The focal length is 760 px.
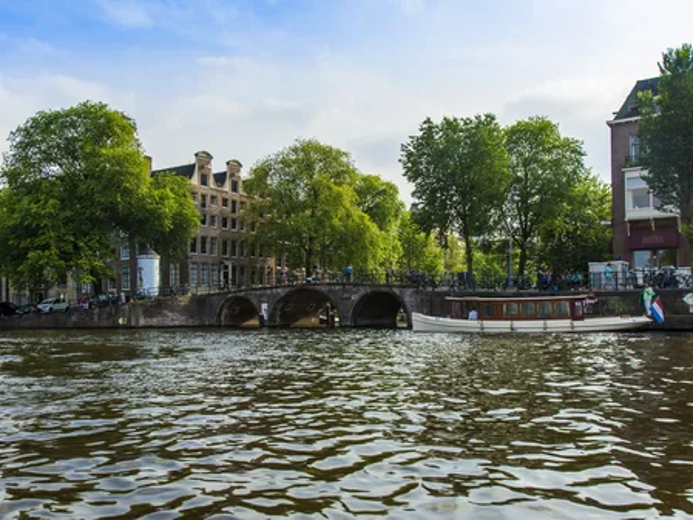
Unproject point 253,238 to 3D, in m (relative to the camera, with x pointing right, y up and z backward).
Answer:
(-8.56, 2.00, -69.94)

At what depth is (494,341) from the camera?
1267 inches

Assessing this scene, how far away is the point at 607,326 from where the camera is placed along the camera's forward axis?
38.4m

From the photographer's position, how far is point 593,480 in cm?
831

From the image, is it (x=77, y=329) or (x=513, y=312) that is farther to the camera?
(x=77, y=329)

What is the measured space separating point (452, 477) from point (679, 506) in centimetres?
230

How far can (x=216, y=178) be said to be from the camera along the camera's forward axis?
7921 cm

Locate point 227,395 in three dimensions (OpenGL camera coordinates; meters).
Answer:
(-2.40, -2.74, -15.26)

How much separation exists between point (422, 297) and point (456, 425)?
37514 mm

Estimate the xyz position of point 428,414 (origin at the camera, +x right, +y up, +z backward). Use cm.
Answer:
(137, -258, -1277)

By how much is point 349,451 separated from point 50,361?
17046 millimetres

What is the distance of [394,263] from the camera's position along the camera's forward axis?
7996cm

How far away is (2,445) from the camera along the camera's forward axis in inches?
408

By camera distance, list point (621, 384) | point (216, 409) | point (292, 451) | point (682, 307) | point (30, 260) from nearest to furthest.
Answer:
point (292, 451), point (216, 409), point (621, 384), point (682, 307), point (30, 260)

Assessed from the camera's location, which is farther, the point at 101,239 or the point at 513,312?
the point at 101,239

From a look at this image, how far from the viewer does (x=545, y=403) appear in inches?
543

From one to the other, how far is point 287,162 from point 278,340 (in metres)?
34.8

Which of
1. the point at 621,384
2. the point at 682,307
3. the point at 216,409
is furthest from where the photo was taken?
the point at 682,307

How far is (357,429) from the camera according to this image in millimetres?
11379

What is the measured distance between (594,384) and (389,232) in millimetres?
61289

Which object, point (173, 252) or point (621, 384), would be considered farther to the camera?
point (173, 252)

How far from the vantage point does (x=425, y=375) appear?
735 inches

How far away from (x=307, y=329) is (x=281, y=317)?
9.51 m
